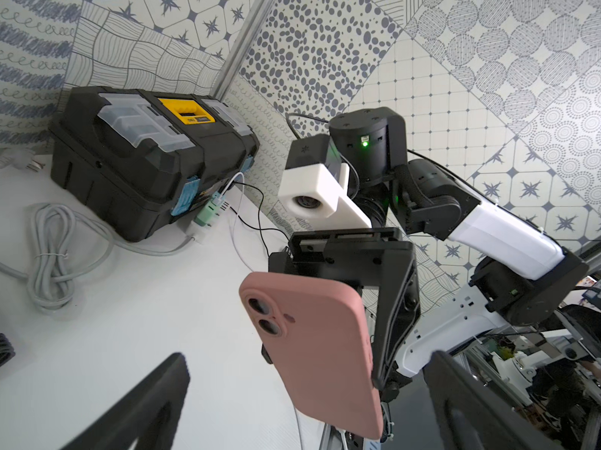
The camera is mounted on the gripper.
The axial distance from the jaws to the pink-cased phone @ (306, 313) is 1.6 in.
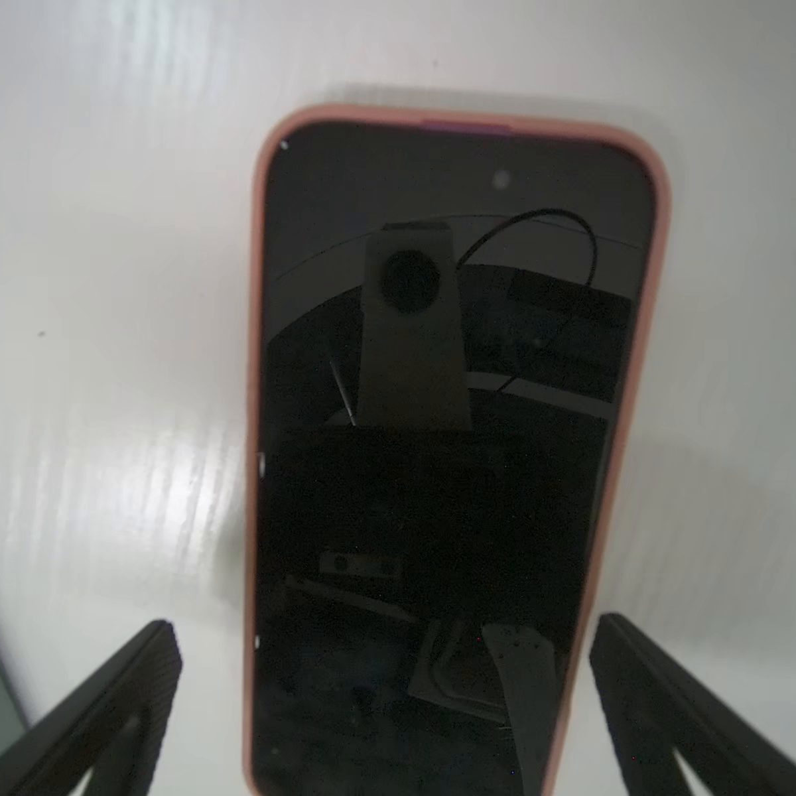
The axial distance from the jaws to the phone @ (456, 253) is 0.9 in.
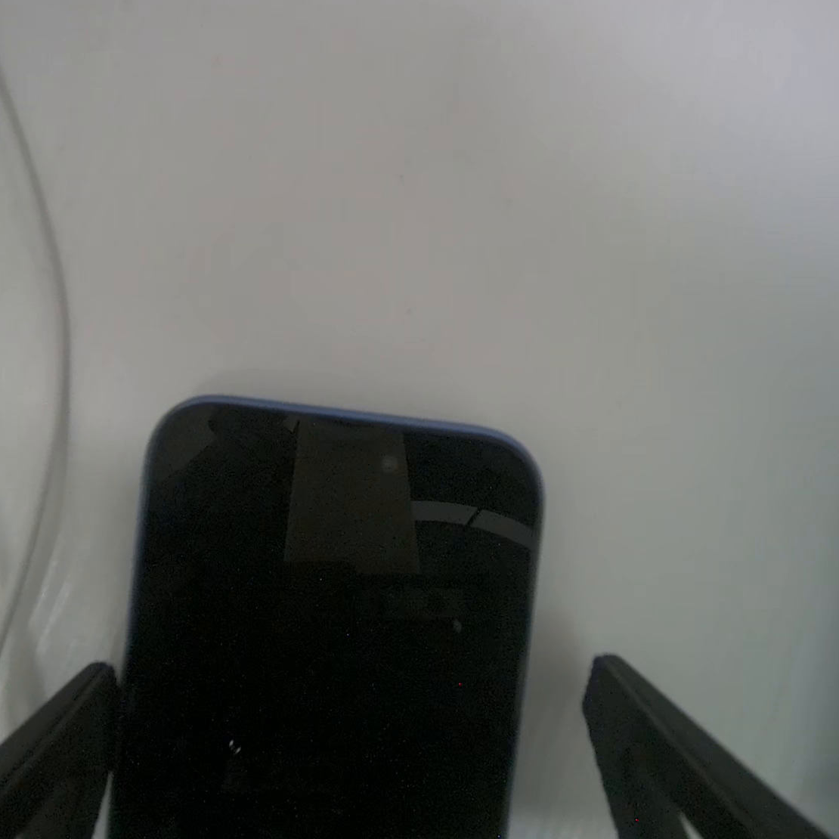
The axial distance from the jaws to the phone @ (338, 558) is 0.3 in.
